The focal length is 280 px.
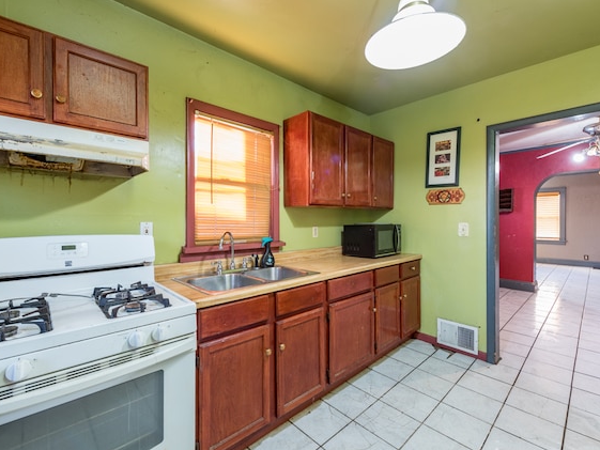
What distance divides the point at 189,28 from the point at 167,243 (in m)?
1.41

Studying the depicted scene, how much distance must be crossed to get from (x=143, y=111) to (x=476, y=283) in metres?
2.94

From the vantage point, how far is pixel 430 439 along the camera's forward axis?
1.63 metres

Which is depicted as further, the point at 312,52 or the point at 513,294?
the point at 513,294

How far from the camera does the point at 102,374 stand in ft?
3.27

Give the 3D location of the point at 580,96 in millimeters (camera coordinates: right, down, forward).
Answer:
(2088, -957, 2165)

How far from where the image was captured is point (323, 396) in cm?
202

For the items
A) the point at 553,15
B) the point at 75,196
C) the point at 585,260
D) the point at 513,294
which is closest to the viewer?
the point at 75,196

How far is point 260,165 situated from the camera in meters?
2.33

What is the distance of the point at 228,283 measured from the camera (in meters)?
1.98

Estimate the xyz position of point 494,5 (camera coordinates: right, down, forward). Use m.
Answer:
(1.12, -1.27, 1.67)

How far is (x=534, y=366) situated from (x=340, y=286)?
6.28ft

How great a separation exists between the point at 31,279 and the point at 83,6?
1468 millimetres

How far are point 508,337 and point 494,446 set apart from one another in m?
1.86

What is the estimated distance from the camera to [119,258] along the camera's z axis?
4.91ft

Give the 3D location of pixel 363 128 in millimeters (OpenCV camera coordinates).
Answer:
(737, -1130, 3352)

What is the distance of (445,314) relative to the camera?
282 cm

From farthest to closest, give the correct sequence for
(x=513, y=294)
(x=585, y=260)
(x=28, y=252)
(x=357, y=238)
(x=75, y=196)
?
(x=585, y=260)
(x=513, y=294)
(x=357, y=238)
(x=75, y=196)
(x=28, y=252)

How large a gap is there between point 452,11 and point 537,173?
4467 mm

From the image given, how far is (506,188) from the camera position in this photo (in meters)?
5.18

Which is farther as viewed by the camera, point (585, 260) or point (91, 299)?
point (585, 260)

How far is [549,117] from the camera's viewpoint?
7.51 ft

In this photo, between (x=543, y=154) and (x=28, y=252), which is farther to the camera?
(x=543, y=154)
